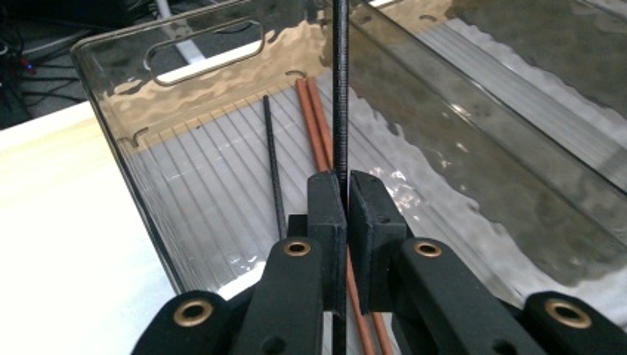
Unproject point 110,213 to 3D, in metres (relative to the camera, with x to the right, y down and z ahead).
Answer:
(-0.132, 0.024, 0.208)

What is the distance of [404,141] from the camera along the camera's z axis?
21.3cm

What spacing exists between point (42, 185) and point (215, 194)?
120 mm

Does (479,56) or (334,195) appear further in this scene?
(479,56)

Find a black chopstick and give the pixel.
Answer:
(340, 89)

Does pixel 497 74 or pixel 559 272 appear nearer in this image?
pixel 559 272

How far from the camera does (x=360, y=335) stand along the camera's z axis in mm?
171

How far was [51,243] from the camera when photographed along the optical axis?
0.195 m

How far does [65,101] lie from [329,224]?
1.408 metres

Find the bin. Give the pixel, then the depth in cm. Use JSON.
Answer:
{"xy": [185, 51], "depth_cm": 121.2}

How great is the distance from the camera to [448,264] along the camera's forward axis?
65 mm

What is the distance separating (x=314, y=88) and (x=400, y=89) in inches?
3.50

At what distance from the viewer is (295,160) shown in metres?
0.232

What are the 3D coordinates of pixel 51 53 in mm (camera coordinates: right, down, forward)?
(-1024, -482, 1241)

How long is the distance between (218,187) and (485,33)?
29.8 cm

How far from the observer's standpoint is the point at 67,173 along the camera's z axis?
0.732 ft

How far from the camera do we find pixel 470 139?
16.8cm

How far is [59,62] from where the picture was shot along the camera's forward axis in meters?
1.229

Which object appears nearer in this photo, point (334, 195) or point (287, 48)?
point (334, 195)
